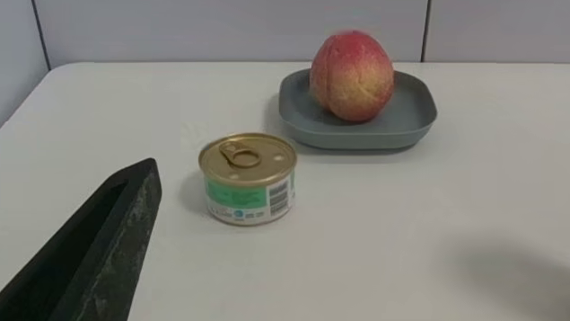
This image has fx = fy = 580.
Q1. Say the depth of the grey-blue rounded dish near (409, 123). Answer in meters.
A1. Around 0.498m.

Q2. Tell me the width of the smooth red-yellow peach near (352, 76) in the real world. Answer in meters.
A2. Around 0.071m.

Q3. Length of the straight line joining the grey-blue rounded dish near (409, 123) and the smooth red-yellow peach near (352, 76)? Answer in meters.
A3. Around 0.068m.

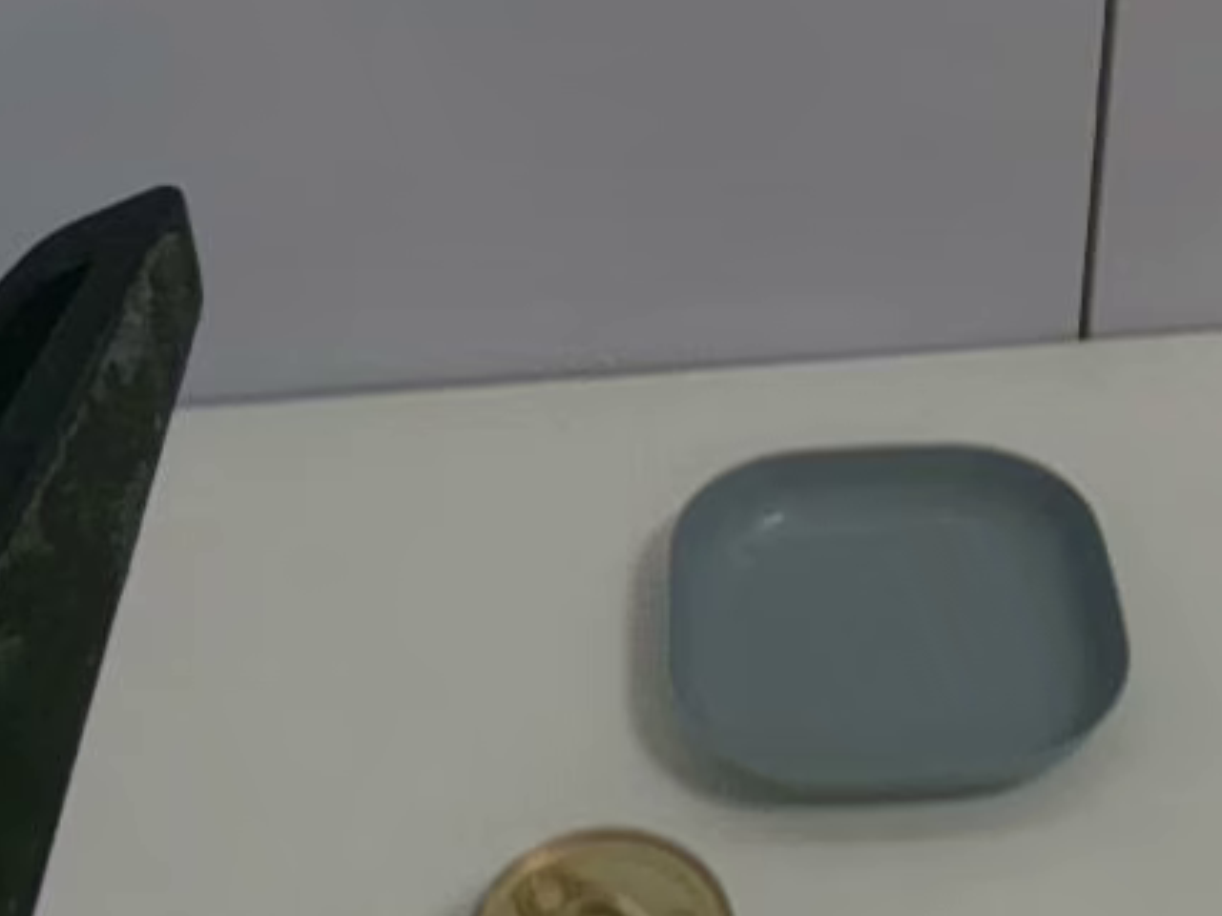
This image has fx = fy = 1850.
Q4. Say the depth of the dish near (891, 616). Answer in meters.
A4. Around 0.564m.

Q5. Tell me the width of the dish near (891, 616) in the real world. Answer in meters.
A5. Around 0.137m.

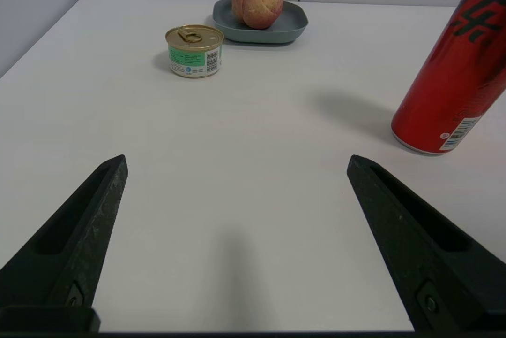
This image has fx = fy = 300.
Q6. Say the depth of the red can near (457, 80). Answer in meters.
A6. Around 0.220m.

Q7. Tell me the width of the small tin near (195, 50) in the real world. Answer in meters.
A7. Around 0.058m.

